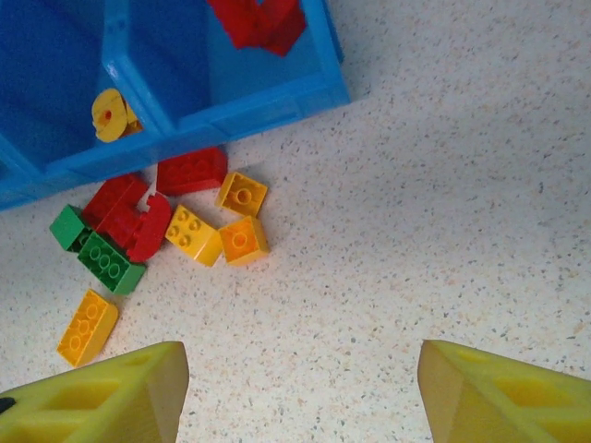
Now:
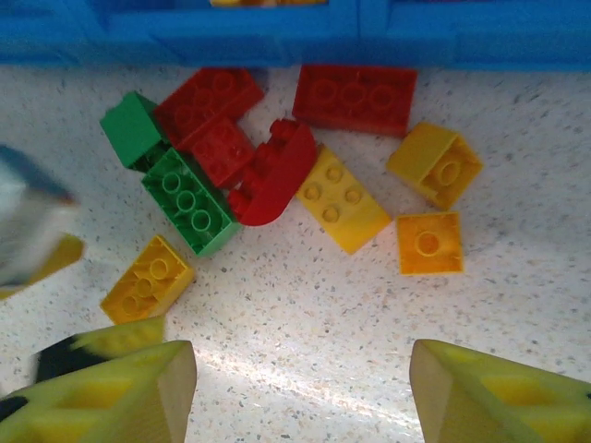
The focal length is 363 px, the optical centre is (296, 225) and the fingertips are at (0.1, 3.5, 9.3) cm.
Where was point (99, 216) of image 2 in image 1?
[58, 295]
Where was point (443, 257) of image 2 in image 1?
[248, 244]
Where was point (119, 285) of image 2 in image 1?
[68, 331]
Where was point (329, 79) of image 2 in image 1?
[174, 166]
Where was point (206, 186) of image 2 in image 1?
[115, 248]
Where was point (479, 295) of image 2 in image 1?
[288, 267]
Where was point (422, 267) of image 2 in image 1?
[238, 255]
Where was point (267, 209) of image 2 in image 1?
[145, 247]
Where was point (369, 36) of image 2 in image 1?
[170, 136]
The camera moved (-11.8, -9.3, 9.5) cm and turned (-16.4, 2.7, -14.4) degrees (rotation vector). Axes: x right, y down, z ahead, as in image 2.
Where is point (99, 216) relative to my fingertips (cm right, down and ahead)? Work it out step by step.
Same point in image 1: (58, 295)
Lens distortion: small
Corrected for the turn = (58, 295) rotated by (16.4, -2.7, 14.4) degrees = (33, 126)
Shift in y = 126 - 216 = -90 px
Pixels from centre = 126 - 225 = -99 px
Depth = (focal length * move down - pixels from centre * move ahead) / shift = (363 * (-9.3) - (-99) * 9.5) / (-90) = (-3375.9 - (-940.5)) / (-90) = -2435.4 / (-90) = 27.1 cm
Right of the camera ≈ -14.9 cm
Down from the camera ≈ -0.7 cm
From the fingertips = (right, down, depth) - fingertips = (-14.9, -0.7, 27.1) - (0.1, 3.5, 9.3) = (-15.0, -4.2, 17.8) cm
Is that point where the fingertips would close? no
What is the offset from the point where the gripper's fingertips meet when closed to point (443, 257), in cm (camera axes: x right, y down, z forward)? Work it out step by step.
Same point in image 1: (248, 244)
Lens distortion: small
Corrected for the turn = (248, 244) rotated by (16.4, -2.7, 14.4) degrees = (239, 124)
Shift in x = 239 - 443 = -204 px
Pixels from centre = 239 - 296 = -57 px
Depth = (focal length * move right - pixels from centre * move ahead) / shift = (363 * (-11.8) - (-57) * 9.5) / (-204) = (-4283.4 - (-541.5)) / (-204) = -3741.9 / (-204) = 18.3 cm
Right of the camera = (x - centre x) * depth / focal length = (443 - 296) * 18.3 / 363 = 7.4 cm
Down from the camera = (y - centre y) * depth / focal length = (257 - 225) * 18.3 / 363 = 1.6 cm
From the fingertips = (right, down, depth) - fingertips = (7.4, 1.6, 18.3) - (0.1, 3.5, 9.3) = (7.3, -1.9, 9.0) cm
Is that point where the fingertips would close? no
